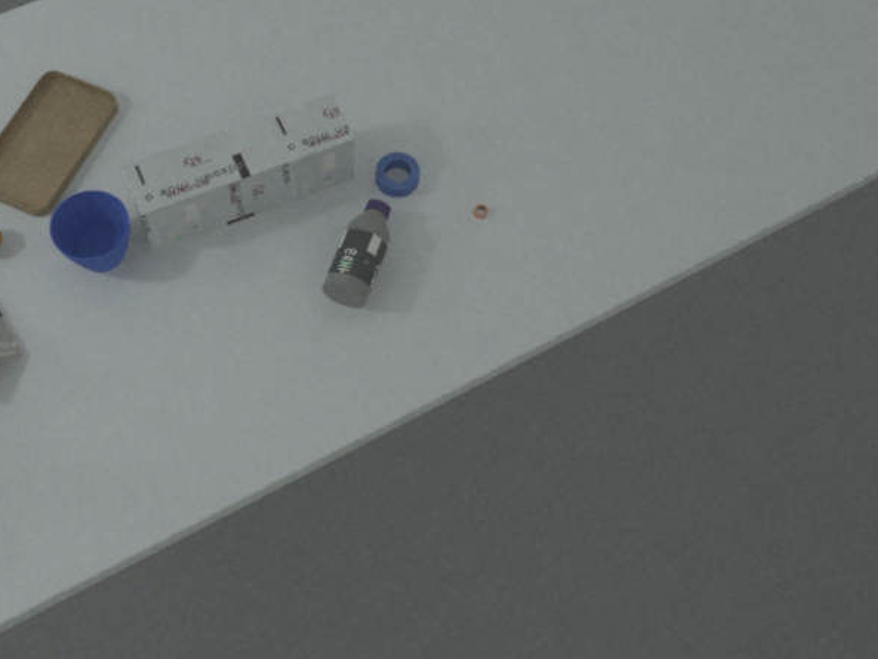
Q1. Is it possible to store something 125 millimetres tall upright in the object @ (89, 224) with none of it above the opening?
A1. No.

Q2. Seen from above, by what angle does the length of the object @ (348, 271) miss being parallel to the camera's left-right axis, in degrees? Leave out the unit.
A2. 73

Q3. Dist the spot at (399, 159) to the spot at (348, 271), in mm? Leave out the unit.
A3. 187

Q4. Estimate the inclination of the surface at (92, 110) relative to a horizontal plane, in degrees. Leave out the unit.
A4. 0

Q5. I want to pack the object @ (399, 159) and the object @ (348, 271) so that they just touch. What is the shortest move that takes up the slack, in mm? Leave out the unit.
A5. 33

